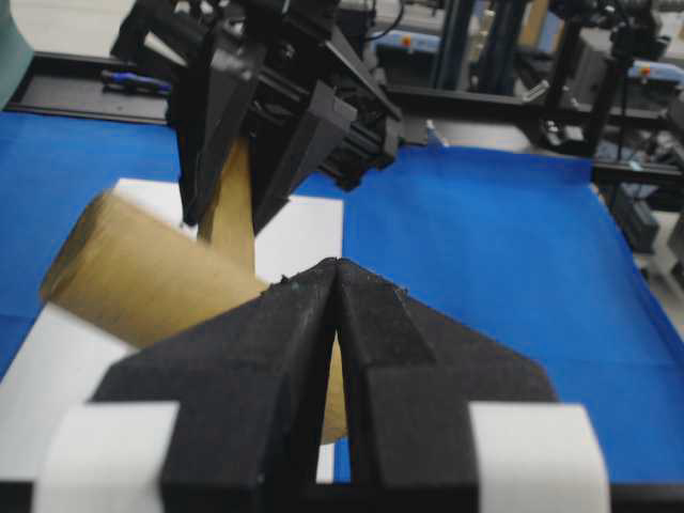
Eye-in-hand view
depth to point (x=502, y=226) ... 685 mm
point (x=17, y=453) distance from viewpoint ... 90 mm
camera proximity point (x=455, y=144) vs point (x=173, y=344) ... Point (x=173, y=344)
